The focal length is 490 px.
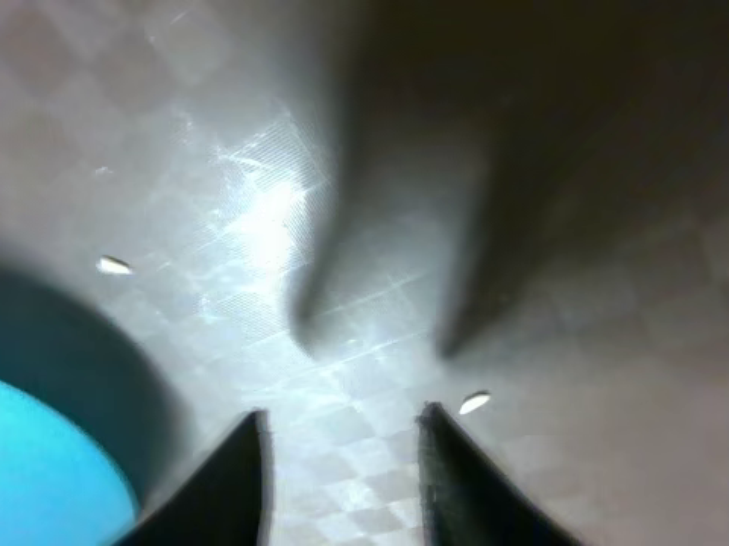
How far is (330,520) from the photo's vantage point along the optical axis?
5.60 inches

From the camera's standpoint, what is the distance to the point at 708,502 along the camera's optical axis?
0.394ft

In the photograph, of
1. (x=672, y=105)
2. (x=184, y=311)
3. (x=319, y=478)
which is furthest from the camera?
(x=319, y=478)

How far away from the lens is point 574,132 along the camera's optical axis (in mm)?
78

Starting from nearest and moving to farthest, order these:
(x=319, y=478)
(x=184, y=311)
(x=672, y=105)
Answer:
(x=672, y=105), (x=184, y=311), (x=319, y=478)

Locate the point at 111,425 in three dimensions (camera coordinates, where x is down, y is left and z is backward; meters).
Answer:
(0.042, 0.069, -0.130)

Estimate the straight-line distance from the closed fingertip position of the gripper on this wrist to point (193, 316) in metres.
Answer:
0.041

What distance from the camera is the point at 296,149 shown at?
83 mm

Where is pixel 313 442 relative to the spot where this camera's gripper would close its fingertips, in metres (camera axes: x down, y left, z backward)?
(0.008, 0.007, -0.029)

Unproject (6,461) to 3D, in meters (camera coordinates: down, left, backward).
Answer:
(0.046, 0.086, -0.113)

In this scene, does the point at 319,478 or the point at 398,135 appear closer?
the point at 398,135

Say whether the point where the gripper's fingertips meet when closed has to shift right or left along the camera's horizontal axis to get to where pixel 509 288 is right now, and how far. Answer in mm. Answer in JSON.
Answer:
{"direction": "right", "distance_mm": 33}

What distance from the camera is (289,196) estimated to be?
88 millimetres

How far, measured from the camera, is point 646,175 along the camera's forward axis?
8.0 cm

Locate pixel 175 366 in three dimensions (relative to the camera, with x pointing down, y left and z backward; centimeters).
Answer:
(2.2, 4.5, -11.5)

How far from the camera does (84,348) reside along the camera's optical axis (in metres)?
0.115

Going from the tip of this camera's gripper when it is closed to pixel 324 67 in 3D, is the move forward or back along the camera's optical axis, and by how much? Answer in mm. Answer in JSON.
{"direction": "back", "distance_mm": 19}

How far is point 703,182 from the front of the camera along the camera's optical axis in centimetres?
8.0

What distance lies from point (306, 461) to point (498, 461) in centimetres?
4.8

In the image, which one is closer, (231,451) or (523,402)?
(231,451)

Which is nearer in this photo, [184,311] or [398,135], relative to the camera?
[398,135]

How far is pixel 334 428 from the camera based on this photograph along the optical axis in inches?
4.74

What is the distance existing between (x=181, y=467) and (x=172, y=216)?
8.1cm

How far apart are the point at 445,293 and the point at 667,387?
1.97 inches

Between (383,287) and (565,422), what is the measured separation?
2.06 inches

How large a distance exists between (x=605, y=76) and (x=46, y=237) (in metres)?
0.107
